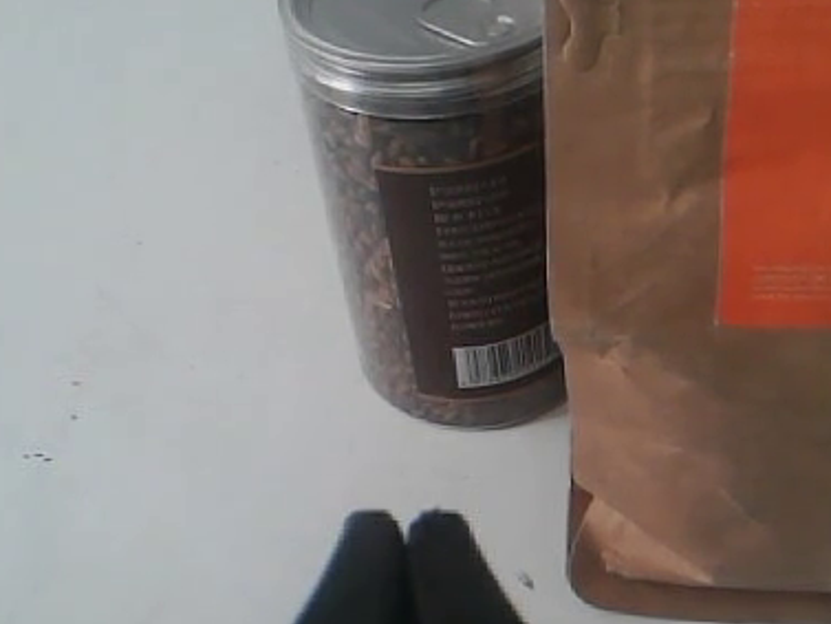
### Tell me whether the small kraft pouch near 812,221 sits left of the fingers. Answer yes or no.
no

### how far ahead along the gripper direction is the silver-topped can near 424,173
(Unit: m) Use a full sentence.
For the fingertips to be even with the silver-topped can near 424,173, the arm must advance 0.137 m.

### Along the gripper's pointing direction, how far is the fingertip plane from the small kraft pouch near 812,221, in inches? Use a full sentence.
Along the tool axis, the small kraft pouch near 812,221 sits beyond the tool tip by 3.2 in.

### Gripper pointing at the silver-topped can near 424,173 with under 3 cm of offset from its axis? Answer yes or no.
yes

